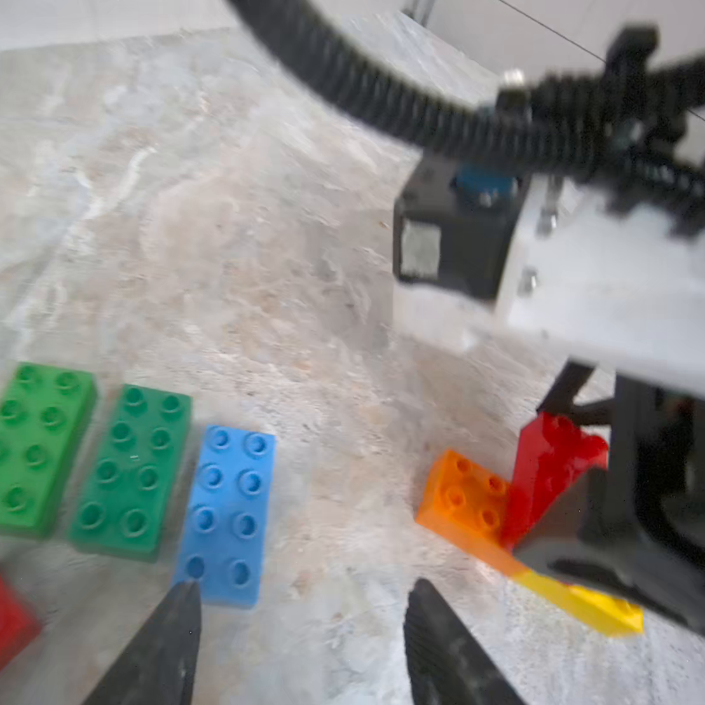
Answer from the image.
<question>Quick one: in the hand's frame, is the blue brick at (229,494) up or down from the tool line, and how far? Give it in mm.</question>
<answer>down 36 mm</answer>
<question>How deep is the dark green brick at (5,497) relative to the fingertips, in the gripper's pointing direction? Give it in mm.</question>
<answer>51 mm</answer>
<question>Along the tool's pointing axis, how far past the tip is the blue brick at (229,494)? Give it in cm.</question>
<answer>6.6 cm</answer>
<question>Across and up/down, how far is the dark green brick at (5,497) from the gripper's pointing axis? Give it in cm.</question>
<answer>left 10.6 cm / down 2.3 cm</answer>
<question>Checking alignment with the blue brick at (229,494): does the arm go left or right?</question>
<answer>left</answer>
